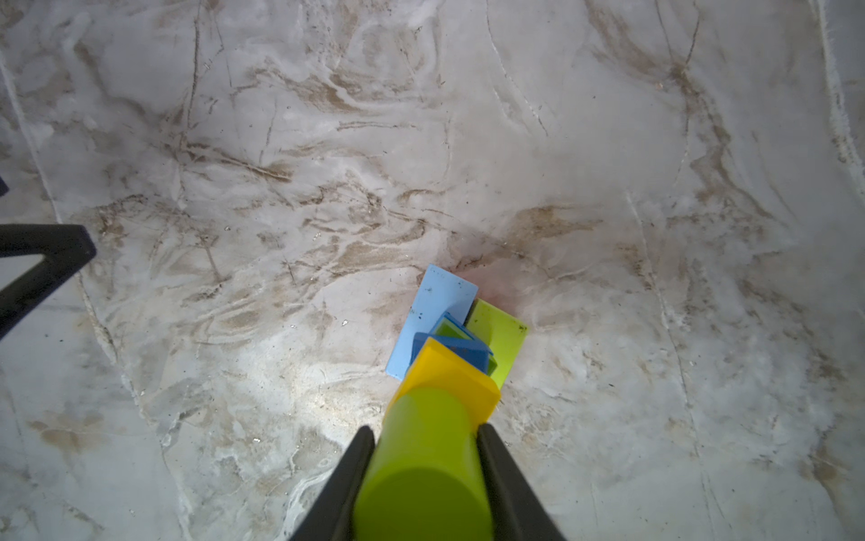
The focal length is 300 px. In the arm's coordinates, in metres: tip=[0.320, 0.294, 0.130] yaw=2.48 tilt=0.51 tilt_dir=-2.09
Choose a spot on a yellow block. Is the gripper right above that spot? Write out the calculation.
Yellow block: at (439, 369)
Going straight down, the gripper lands at: (423, 441)
Error right in the picture ≈ 0.004 m
Error up in the picture ≈ 0.019 m
Picture right, in the arm's axes = (cos(yaw), sin(yaw)) = (cos(2.48), sin(2.48)) = (-0.789, 0.614)
Picture up, in the arm's axes = (-sin(yaw), cos(yaw)) = (-0.614, -0.789)
Move = error right · picture right + error up · picture up = 0.004 · (-0.789, 0.614) + 0.019 · (-0.614, -0.789) = (-0.015, -0.013) m
Goal = tip + move = (0.320, 0.294) + (-0.015, -0.013) = (0.305, 0.281) m
Length of the move = √((-0.015)² + (-0.013)²) = 0.01985 m
Lined up (within 0.02 m)? 0.01985 < 0.02, so yes
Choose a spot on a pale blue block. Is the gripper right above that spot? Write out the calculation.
Pale blue block: at (446, 294)
Going straight down, the gripper lands at: (423, 441)
Error right in the picture ≈ 0.007 m
Error up in the picture ≈ 0.040 m
Picture right, in the arm's axes = (cos(yaw), sin(yaw)) = (cos(2.48), sin(2.48)) = (-0.789, 0.614)
Picture up, in the arm's axes = (-sin(yaw), cos(yaw)) = (-0.614, -0.789)
Move = error right · picture right + error up · picture up = 0.007 · (-0.789, 0.614) + 0.040 · (-0.614, -0.789) = (-0.030, -0.027) m
Goal = tip + move = (0.320, 0.294) + (-0.030, -0.027) = (0.290, 0.267) m
Length of the move = √((-0.030)² + (-0.027)²) = 0.040 m
Lined up (within 0.02 m)? 0.040 ≥ 0.02, so no
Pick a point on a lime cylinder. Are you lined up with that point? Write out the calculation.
Lime cylinder: at (430, 472)
Going straight down, the gripper lands at: (423, 441)
Error right in the picture ≈ 0.004 m
Error up in the picture ≈ 0.009 m (measured parallel to the ground, though from here the point appears below the landing spot)
Picture right, in the arm's axes = (cos(yaw), sin(yaw)) = (cos(2.48), sin(2.48)) = (-0.789, 0.614)
Picture up, in the arm's axes = (-sin(yaw), cos(yaw)) = (-0.614, -0.789)
Move = error right · picture right + error up · picture up = 0.004 · (-0.789, 0.614) + 0.009 · (-0.614, -0.789) = (-0.009, -0.005) m
Goal = tip + move = (0.320, 0.294) + (-0.009, -0.005) = (0.311, 0.289) m
Length of the move = √((-0.009)² + (-0.005)²) = 0.010 m
Lined up (within 0.02 m)? 0.010 < 0.02, so yes
